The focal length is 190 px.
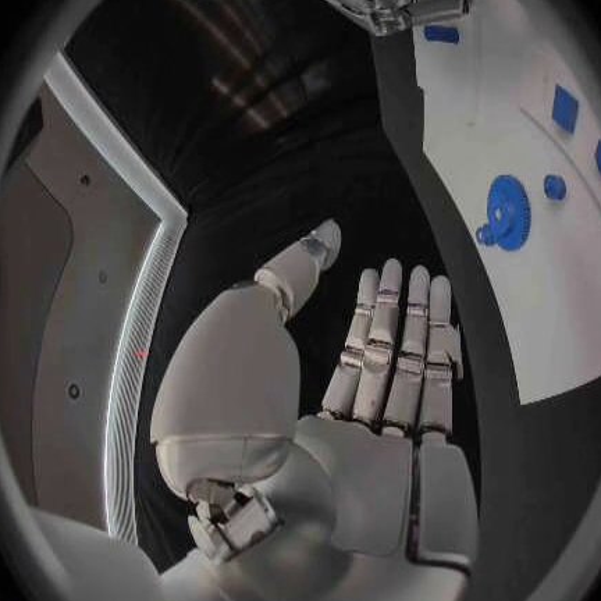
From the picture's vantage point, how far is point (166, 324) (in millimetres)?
1304

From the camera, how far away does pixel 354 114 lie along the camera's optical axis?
3.323ft

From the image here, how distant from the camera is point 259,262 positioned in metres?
0.98

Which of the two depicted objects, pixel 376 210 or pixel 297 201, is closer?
pixel 376 210

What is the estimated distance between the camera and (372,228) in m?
0.75

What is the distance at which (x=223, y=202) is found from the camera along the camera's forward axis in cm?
143.2

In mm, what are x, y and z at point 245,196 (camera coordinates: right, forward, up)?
(-404, 1286, 607)

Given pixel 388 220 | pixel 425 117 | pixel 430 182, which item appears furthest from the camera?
pixel 388 220

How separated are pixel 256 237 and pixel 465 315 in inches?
40.30

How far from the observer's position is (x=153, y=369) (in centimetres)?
124.0

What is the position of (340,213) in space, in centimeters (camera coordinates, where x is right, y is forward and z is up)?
(18.4, 85.2, 33.1)

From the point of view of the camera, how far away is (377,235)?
0.73 metres

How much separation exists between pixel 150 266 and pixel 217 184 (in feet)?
2.75

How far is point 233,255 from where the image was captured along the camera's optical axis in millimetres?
1124

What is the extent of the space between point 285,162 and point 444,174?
46.51 inches

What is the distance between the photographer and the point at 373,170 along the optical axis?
0.84 meters

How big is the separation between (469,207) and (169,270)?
2.01m

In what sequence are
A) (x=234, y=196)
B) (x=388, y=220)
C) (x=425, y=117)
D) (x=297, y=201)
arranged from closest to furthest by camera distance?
(x=425, y=117) < (x=388, y=220) < (x=297, y=201) < (x=234, y=196)

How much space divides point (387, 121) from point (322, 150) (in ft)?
2.01

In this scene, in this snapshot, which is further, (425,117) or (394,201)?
(394,201)

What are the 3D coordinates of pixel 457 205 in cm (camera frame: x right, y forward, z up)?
(24.9, 22.7, 12.7)

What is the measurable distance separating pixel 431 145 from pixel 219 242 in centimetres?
128.8
